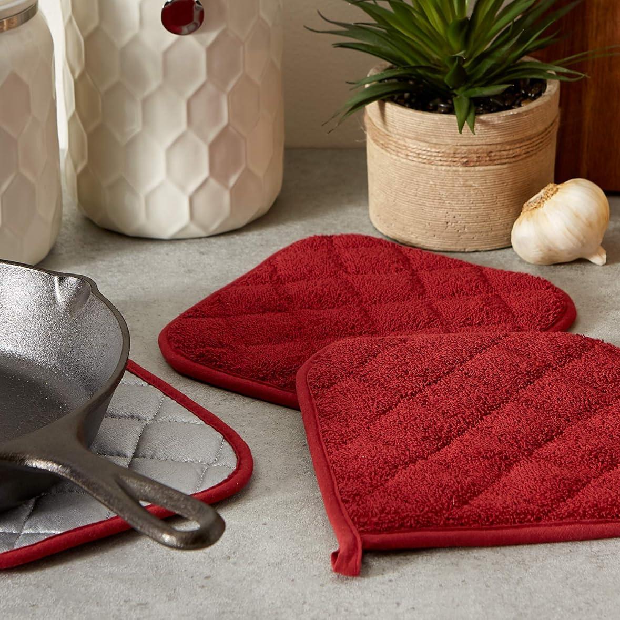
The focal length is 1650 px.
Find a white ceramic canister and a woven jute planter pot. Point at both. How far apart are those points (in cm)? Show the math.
White ceramic canister: pixel (173, 41), depth: about 95.0 cm
Woven jute planter pot: pixel (457, 172), depth: about 97.5 cm
Gap in the image plane: about 18.0 cm
Depth gap = 97.5 - 95.0 = 2.5 cm
Distance = sqrt(gap in the image plane^2 + depth gap^2) = sqrt(18.0^2 + 2.5^2) = 18.2 cm
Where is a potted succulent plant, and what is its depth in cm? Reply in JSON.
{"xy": [456, 90], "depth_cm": 97.7}
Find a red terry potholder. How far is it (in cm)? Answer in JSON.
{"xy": [492, 443], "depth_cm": 82.0}
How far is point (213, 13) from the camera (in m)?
0.95
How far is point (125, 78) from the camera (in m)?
0.96
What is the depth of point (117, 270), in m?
0.98
